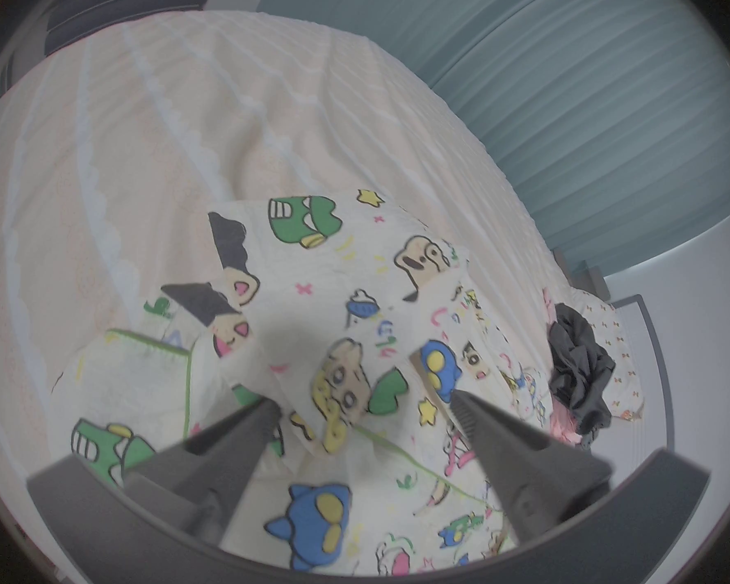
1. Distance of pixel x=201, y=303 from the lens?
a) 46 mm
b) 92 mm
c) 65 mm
b
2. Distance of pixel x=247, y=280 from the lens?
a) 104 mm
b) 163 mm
a
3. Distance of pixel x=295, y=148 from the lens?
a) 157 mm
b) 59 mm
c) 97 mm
a
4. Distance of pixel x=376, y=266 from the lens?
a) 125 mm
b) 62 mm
a
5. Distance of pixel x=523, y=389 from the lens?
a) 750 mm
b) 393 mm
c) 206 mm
c
